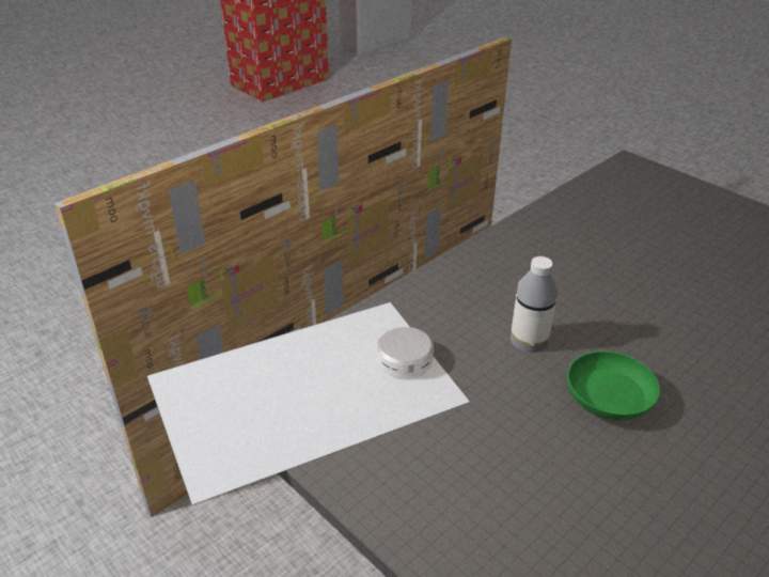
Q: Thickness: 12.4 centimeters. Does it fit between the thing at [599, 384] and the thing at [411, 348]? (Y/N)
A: Y.
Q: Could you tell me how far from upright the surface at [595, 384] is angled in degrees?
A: About 90°.
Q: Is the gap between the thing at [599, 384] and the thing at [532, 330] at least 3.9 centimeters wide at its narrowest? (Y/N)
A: Y.
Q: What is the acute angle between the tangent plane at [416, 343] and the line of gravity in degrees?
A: About 90°.
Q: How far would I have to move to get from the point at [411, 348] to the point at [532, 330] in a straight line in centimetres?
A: About 18.7 centimeters.
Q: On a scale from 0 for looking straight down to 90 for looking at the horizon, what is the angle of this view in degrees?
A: About 53°.
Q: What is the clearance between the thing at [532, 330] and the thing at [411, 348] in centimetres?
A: About 13.2 centimeters.
